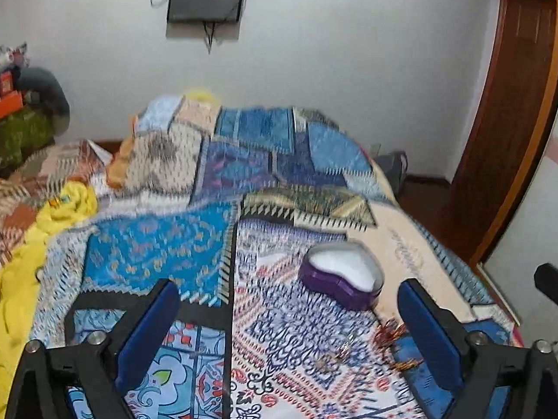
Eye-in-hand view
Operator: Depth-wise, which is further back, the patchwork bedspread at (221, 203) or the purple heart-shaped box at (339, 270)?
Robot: patchwork bedspread
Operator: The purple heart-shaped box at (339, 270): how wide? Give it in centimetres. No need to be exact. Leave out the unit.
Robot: 10
